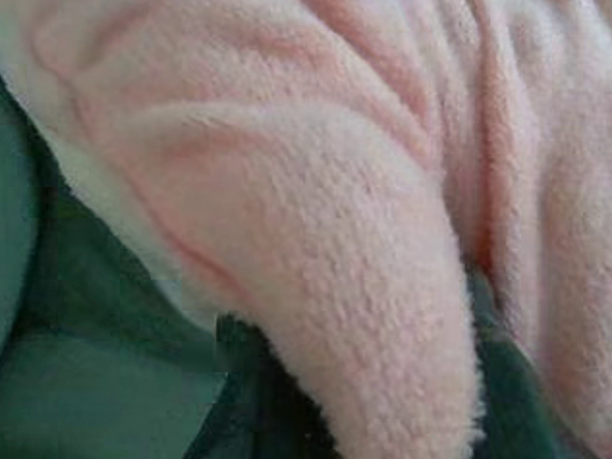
Along the camera's viewing axis, the surface at <288, 405> is 6.3 centimetres out.
Out of the surface at <429, 93> and the surface at <429, 423>, the one further from the camera is the surface at <429, 93>.
The depth of the surface at <458, 351> is 6.3 centimetres.
